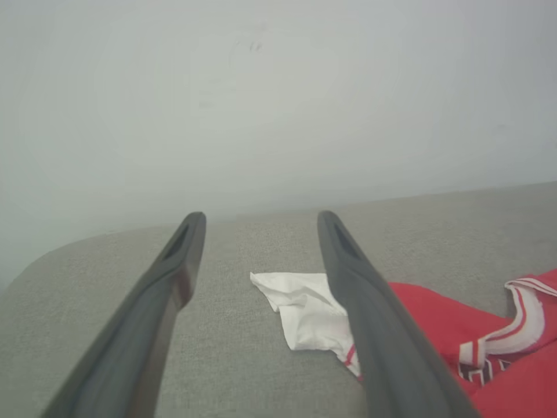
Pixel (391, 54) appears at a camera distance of 52.1 centimeters.
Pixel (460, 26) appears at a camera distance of 51.4 centimeters.
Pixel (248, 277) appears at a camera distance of 33.4 centimeters.
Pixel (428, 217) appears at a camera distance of 42.7 centimeters.
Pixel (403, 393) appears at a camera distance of 5.2 centimeters.
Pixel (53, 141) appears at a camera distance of 50.8 centimeters.
